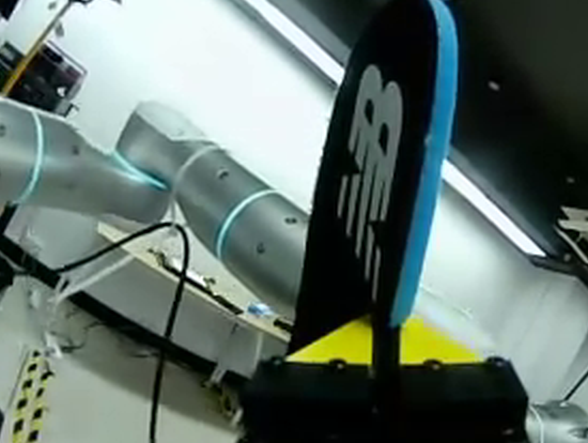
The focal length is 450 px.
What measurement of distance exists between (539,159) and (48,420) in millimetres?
4251

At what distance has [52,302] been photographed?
2.743 metres

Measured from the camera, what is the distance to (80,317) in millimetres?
2895

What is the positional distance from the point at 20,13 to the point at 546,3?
353.0 centimetres

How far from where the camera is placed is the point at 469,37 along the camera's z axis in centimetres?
300.4

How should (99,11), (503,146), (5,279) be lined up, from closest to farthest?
(5,279)
(99,11)
(503,146)

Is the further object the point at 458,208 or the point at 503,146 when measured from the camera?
the point at 458,208

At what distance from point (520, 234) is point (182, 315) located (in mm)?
3097

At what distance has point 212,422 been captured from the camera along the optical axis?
2723 mm

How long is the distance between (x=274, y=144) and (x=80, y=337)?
194.7cm

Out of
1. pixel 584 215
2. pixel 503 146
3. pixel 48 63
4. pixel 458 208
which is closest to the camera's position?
pixel 48 63

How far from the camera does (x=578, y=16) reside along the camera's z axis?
6.938ft

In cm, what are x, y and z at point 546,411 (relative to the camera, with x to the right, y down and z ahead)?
(30.3, 25.7, 47.4)

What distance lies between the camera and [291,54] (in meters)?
3.207

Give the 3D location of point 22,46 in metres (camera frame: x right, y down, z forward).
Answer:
(-1.941, -1.082, 2.533)

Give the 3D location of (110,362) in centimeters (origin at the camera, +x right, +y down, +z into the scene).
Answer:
(-120.0, 92.1, 263.2)

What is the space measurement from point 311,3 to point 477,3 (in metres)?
1.177

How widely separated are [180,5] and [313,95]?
121.1 centimetres

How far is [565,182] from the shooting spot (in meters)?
3.830

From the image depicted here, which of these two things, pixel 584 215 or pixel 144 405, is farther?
pixel 584 215

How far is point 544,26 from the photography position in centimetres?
239.3

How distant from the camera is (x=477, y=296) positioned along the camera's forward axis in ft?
14.071

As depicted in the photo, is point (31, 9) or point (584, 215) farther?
point (584, 215)
